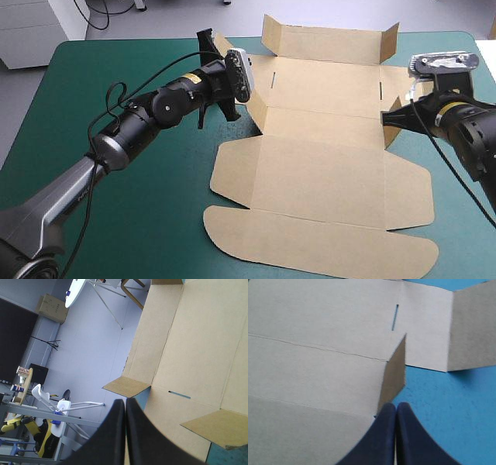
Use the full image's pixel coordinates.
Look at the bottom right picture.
### camera to the box near (309, 314) distance pls
[m] Format: JSON
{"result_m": 0.423}

### is the box near (309, 314) left of the jaws
Format: JSON
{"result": true}

